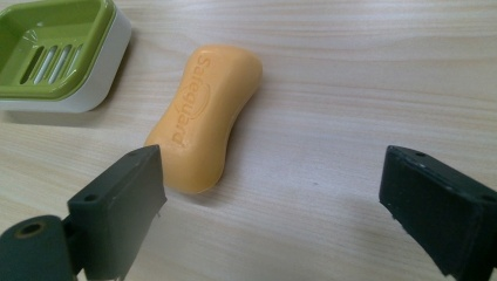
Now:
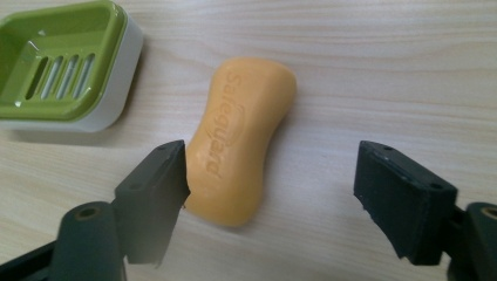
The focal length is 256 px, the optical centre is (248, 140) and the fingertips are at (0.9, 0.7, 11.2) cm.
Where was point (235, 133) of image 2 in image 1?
[200, 108]
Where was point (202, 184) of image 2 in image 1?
[166, 152]
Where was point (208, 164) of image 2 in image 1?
[173, 135]
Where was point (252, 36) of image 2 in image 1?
[230, 29]
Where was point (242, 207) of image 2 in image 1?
[202, 175]
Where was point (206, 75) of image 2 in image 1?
[186, 64]
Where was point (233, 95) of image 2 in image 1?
[202, 75]
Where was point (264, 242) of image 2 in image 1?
[237, 216]
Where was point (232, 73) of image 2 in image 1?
[203, 56]
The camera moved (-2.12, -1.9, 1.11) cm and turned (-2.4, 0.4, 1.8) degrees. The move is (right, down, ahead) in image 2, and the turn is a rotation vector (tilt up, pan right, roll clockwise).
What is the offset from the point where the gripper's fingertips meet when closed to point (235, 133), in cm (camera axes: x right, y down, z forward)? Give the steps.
Match in image 1: (200, 108)
Lens distortion: small
Without the rotation = (200, 108) rotated by (2.4, -0.4, -1.8) degrees = (197, 99)
Shift in x = 197 - 235 = -38 px
Pixels from centre = 197 - 248 = -51 px
Depth = (focal length * move right - pixels from centre * move ahead) / shift = (256 * (-2.12) - (-51) * 1.11) / (-38) = (-542.72 - (-56.61)) / (-38) = -486.11 / (-38) = 12.8 cm
Right of the camera = (x - centre x) * depth / focal length = (235 - 248) * 12.8 / 256 = -0.7 cm
Down from the camera = (y - centre y) * depth / focal length = (133 - 140) * 12.8 / 256 = -0.4 cm
Offset = (right, down, depth) - fingertips = (-0.7, -0.4, 12.8) - (0.9, 0.7, 11.2) = (-1.6, -1.1, 1.6) cm
Between the fingers? no
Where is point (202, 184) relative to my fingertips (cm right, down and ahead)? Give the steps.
Match in image 1: (166, 152)
Lens distortion: small
Without the rotation = (166, 152) rotated by (2.4, -0.4, -1.8) degrees = (164, 144)
Shift in y = 144 - 184 = -40 px
Pixels from centre = 144 - 140 = 4 px
Depth = (focal length * move down - pixels from centre * move ahead) / shift = (256 * (-1.9) - 4 * 1.11) / (-40) = (-486.4 - 4.44) / (-40) = -490.84 / (-40) = 12.3 cm
Right of the camera = (x - centre x) * depth / focal length = (202 - 248) * 12.3 / 256 = -2.2 cm
Down from the camera = (y - centre y) * depth / focal length = (184 - 140) * 12.3 / 256 = 2.1 cm
Offset = (right, down, depth) - fingertips = (-2.2, 2.1, 12.3) - (0.9, 0.7, 11.2) = (-3.1, 1.4, 1.1) cm
Between the fingers? maybe
